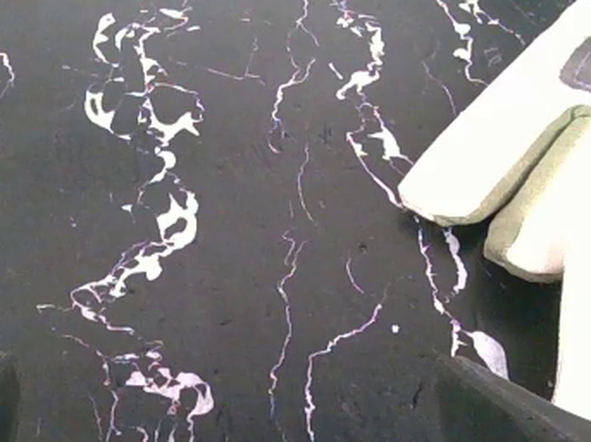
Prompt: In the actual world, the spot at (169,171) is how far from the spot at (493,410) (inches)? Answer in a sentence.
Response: In the real scene, the spot at (169,171) and the spot at (493,410) are separated by 7.5 inches, point to point.

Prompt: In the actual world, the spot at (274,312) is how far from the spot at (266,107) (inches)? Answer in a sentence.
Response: In the real scene, the spot at (274,312) and the spot at (266,107) are separated by 4.0 inches, point to point.

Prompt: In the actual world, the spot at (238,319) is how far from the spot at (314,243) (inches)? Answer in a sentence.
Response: In the real scene, the spot at (238,319) and the spot at (314,243) are separated by 1.7 inches, point to point.

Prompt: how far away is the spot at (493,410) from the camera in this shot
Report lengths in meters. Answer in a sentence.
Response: The distance between the lens and the spot at (493,410) is 0.119 meters.

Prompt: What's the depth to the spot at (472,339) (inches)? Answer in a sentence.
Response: Relative to the camera, the spot at (472,339) sits at a depth of 9.2 inches.

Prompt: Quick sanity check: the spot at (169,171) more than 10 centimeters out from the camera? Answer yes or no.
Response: Yes.

